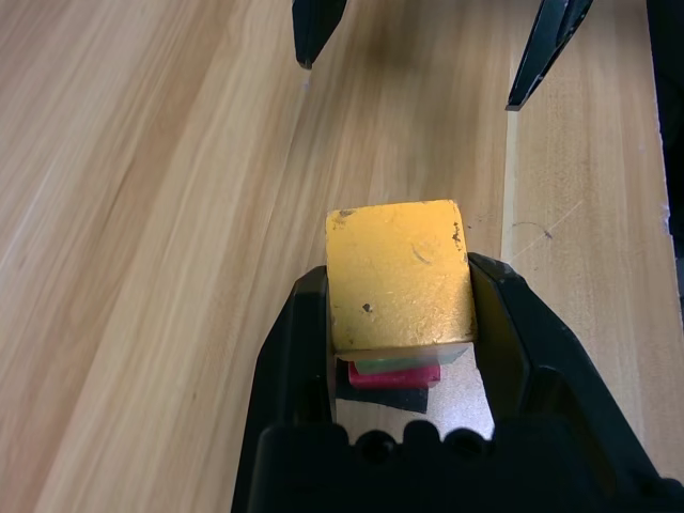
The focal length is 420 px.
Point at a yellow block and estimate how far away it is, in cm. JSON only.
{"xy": [398, 276], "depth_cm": 11.7}
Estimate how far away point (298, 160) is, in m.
0.27
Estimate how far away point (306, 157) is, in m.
0.27
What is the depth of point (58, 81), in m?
0.32
